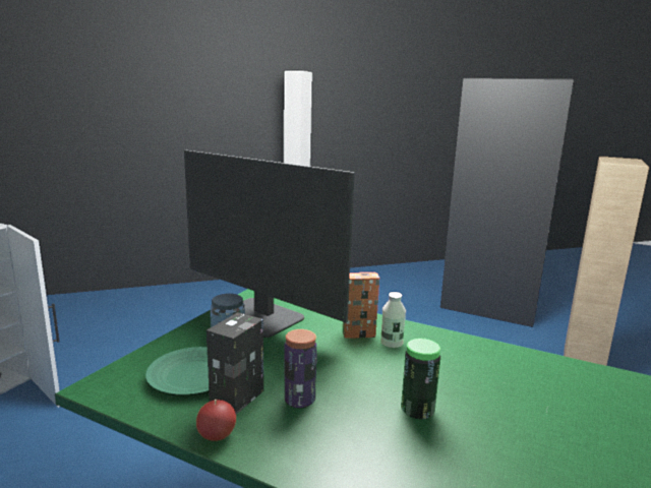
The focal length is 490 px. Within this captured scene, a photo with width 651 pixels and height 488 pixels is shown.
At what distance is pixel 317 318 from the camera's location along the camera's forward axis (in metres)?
1.421

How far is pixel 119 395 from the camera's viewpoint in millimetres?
1032

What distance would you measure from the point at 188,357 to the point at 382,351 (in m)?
0.476

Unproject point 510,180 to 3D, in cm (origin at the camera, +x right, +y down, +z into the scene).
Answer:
(101.8, -35.0, 272.6)

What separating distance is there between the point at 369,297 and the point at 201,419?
551 millimetres

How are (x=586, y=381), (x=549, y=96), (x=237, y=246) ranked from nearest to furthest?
(x=586, y=381), (x=237, y=246), (x=549, y=96)

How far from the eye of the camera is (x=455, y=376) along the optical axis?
1142 mm

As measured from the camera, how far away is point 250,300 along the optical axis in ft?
4.951

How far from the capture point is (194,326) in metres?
1.349

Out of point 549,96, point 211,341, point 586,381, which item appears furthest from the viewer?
point 549,96

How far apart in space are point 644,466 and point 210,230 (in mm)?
1164

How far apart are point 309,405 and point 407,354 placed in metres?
0.226

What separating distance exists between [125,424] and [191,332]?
0.384 meters

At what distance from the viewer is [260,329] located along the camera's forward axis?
1.013 metres

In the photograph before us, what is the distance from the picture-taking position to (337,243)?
3.882 feet

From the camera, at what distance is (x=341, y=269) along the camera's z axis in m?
1.193

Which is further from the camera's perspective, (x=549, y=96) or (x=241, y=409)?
(x=549, y=96)

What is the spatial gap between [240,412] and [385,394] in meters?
0.307

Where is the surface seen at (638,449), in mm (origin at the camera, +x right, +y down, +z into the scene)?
(580, 382, 916)

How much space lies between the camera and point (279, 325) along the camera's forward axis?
1.347m

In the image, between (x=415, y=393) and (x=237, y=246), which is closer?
(x=415, y=393)

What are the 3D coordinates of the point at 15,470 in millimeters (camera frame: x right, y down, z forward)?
(-1050, 767, 1676)

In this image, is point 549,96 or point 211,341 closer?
point 211,341
